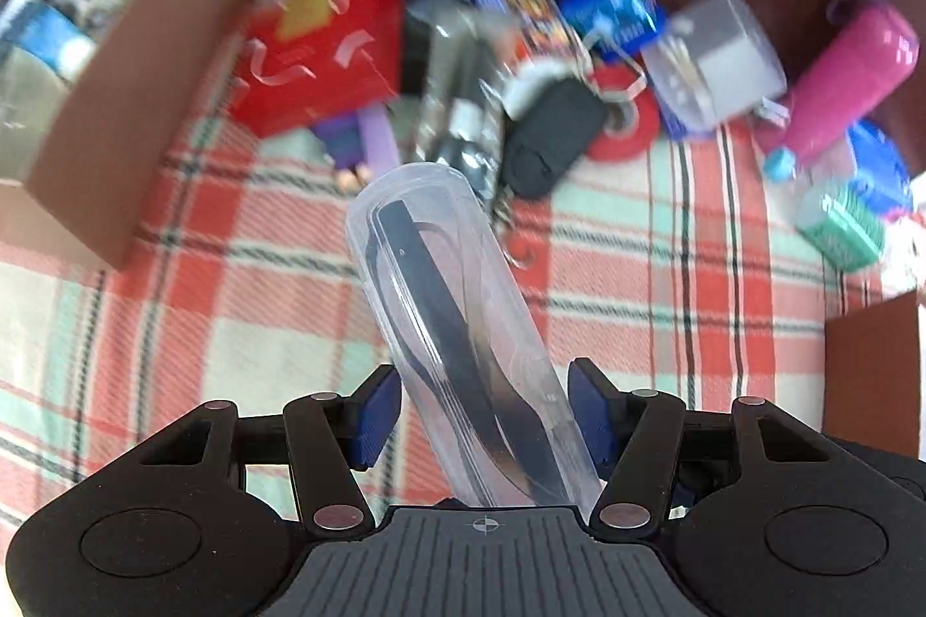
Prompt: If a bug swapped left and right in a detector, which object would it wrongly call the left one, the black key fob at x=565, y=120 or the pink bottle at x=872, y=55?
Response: the pink bottle

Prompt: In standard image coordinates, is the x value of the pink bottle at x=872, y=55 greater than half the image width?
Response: yes

